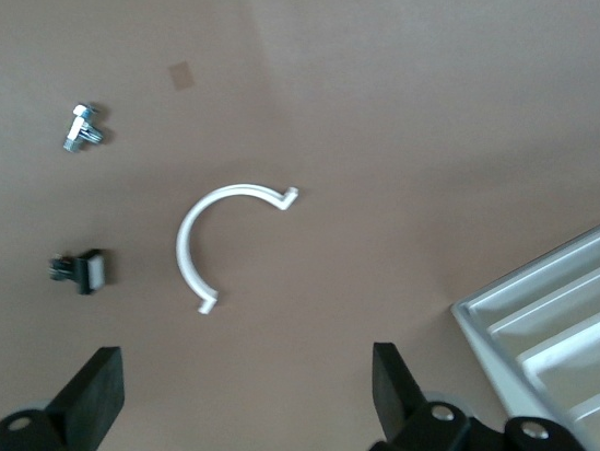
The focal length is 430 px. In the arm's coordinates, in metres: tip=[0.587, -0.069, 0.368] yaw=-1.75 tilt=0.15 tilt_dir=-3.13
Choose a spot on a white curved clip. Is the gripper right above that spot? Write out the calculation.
White curved clip: at (184, 243)
Spot straight below the gripper: (259, 171)
Gap right in the picture ≈ -0.097 m
Gap up in the picture ≈ -0.086 m
Picture right, in the arm's axes = (cos(yaw), sin(yaw)) = (cos(-1.75), sin(-1.75)) = (-0.178, -0.984)
Picture up, in the arm's axes = (-sin(yaw), cos(yaw)) = (0.984, -0.178)
Move = gap right × picture right + gap up × picture up = -0.097 × (-0.178, -0.984) + (-0.086) × (0.984, -0.178) = (-0.067, 0.111) m
Target = tip + move = (0.587, -0.069) + (-0.067, 0.111) = (0.520, 0.042) m
Distance to move = √((-0.067)² + 0.111²) = 0.130 m
Lined up (within 0.02 m)? 0.130 ≥ 0.02, so no
